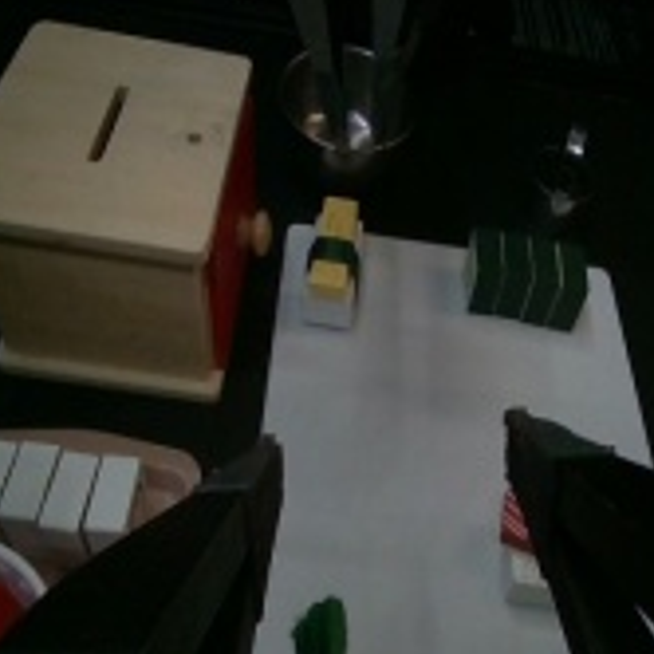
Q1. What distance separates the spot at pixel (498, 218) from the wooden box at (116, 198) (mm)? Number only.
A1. 325

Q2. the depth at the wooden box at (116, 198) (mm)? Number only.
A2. 363

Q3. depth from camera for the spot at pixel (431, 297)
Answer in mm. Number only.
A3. 486

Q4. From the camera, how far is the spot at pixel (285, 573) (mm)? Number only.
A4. 366

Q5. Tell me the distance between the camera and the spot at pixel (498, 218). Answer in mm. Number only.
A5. 541

